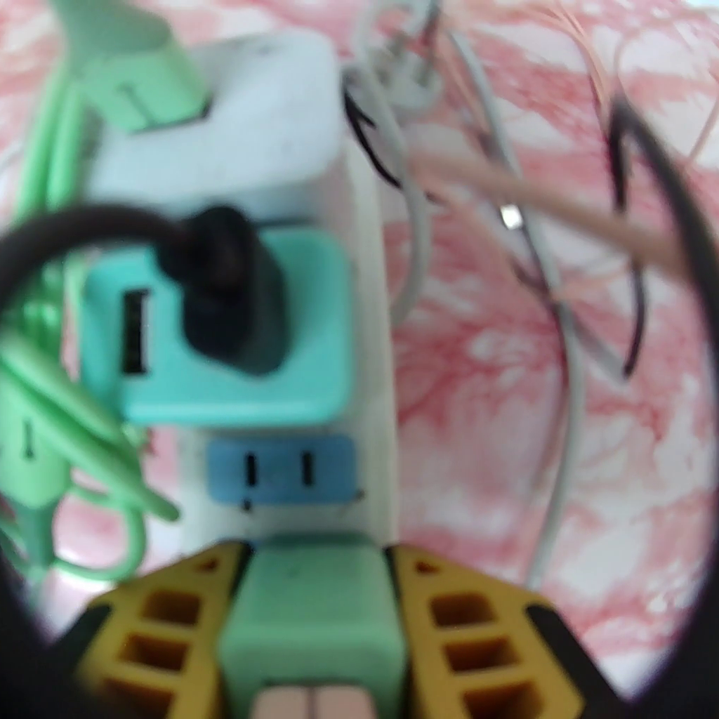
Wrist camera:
- Were both items moved onto the same ray from the camera without changing their distances, which would be the occluded one, the free blue socket or the pale green plug? Format: JSON
- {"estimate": "the free blue socket"}
- In a camera coordinate system whose z axis points into the scene, would the pale green plug sit at a higher z than the free blue socket? Format: JSON
- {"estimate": "no"}
